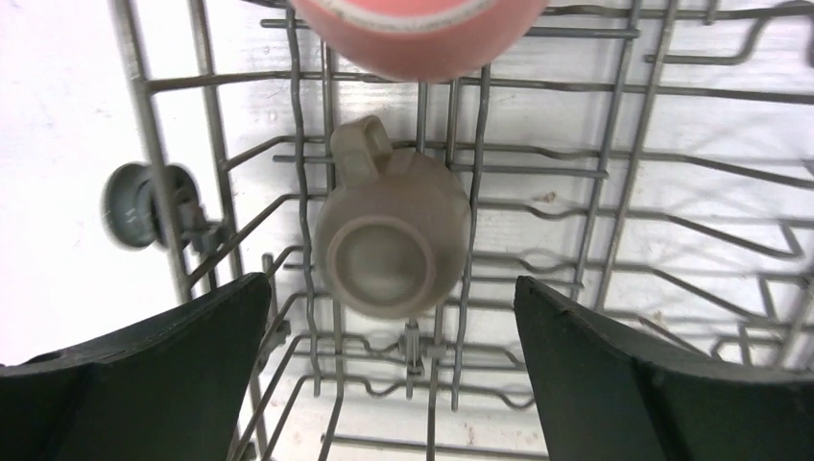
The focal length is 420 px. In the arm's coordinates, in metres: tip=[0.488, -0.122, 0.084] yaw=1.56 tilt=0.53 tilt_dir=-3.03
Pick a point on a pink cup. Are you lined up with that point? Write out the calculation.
Pink cup: at (422, 40)
Where the gripper would land: (391, 279)
Gap right in the image ≈ 0.012 m
Gap up in the image ≈ 0.076 m
Image right, in the arm's axes = (cos(yaw), sin(yaw)) = (cos(1.56), sin(1.56)) = (0.011, 1.000)
Image up, in the arm's axes = (-sin(yaw), cos(yaw)) = (-1.000, 0.011)
Move = gap right × image right + gap up × image up = 0.012 × (0.011, 1.000) + 0.076 × (-1.000, 0.011) = (-0.076, 0.013) m
Goal = tip + move = (0.488, -0.122) + (-0.076, 0.013) = (0.412, -0.109) m
Length of the move = √((-0.076)² + 0.013²) = 0.077 m
Lined up (within 0.02 m)? 0.077 ≥ 0.02, so no
